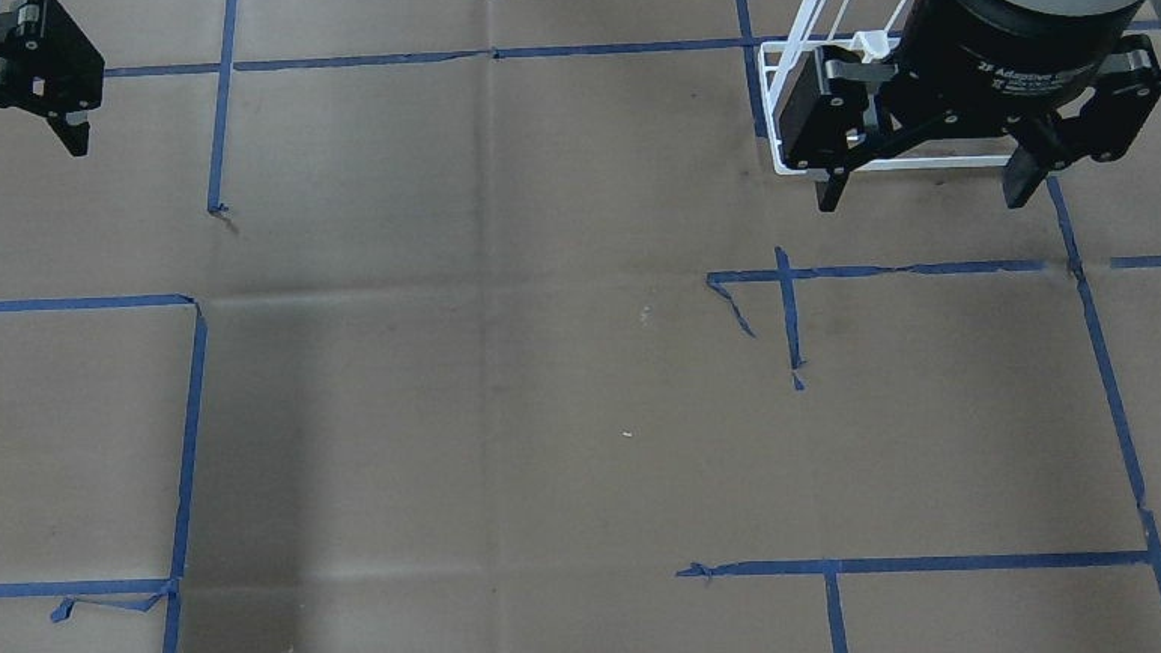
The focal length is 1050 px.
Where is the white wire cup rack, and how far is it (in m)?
(851, 9), 0.975 m
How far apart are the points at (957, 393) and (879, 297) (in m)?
0.096
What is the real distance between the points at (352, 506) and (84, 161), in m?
0.414
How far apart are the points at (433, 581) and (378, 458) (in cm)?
10.6
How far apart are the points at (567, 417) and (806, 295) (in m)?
0.224
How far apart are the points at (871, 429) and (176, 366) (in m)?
0.560
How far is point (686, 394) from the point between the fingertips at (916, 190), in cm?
32.9
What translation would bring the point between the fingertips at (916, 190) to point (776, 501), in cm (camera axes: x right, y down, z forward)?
0.6, 20.8, 26.1
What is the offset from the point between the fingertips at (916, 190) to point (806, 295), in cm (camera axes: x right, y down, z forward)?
5.0, 5.1, 32.7
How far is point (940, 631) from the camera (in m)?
0.749
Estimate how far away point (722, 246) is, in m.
0.894
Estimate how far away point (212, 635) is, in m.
0.777
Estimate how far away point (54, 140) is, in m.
0.975
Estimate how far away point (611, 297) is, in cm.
87.3
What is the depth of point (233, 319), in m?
0.888
